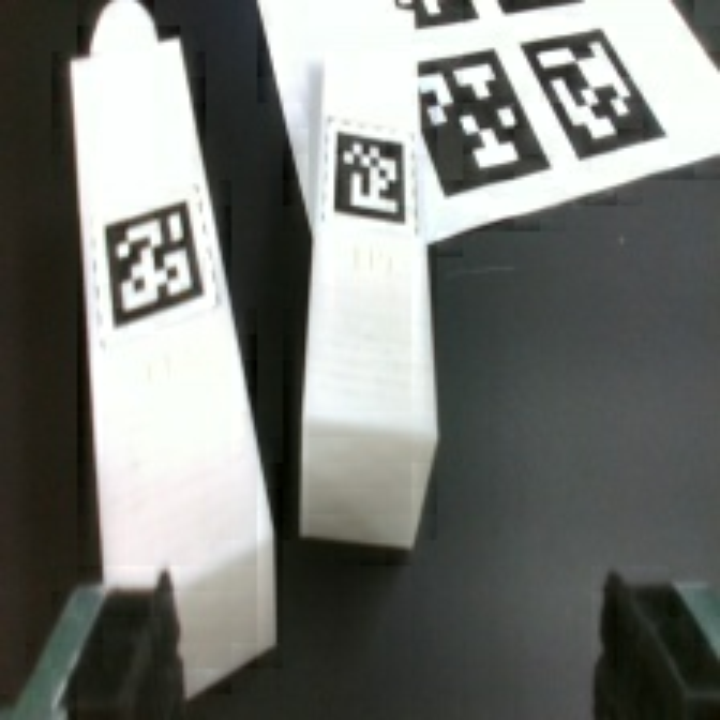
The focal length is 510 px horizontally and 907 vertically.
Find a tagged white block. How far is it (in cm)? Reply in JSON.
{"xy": [181, 490], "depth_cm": 10.2}
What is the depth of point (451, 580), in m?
0.13
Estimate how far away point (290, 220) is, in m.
0.18
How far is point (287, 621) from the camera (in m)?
0.12
